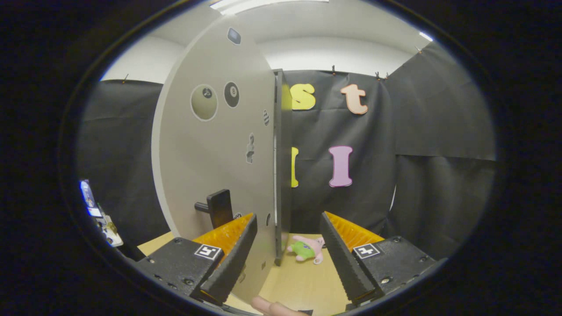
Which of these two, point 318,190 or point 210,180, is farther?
point 318,190

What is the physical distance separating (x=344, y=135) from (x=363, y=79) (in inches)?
21.85

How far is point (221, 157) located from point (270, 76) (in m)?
0.33

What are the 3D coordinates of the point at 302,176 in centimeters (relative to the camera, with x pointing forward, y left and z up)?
(89.6, -10.9, -12.2)

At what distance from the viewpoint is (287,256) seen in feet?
1.94

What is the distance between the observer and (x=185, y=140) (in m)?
0.12

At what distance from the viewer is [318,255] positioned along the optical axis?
52.3cm

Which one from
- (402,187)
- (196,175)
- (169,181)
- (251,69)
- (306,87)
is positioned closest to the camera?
(169,181)

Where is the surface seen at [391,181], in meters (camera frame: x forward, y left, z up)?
(0.742, -0.717, -0.173)

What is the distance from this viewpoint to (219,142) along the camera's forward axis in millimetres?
180

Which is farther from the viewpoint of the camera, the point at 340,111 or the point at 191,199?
the point at 340,111

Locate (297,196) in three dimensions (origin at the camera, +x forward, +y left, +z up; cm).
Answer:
(90.9, -8.2, -28.4)

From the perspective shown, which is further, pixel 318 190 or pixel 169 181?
pixel 318 190

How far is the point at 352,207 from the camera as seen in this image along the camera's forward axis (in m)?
0.83

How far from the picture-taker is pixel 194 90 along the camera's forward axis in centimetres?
11.9

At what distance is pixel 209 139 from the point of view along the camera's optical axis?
160mm

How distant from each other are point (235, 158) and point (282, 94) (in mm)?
311

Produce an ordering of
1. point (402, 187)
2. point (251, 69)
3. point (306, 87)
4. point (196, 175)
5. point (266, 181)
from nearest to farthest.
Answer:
point (196, 175) < point (251, 69) < point (266, 181) < point (402, 187) < point (306, 87)

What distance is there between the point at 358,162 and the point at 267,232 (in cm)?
72.1

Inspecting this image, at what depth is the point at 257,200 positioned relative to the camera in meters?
0.31

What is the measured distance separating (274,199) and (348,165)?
59.6cm

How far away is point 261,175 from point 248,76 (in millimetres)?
260

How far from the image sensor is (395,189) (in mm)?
721
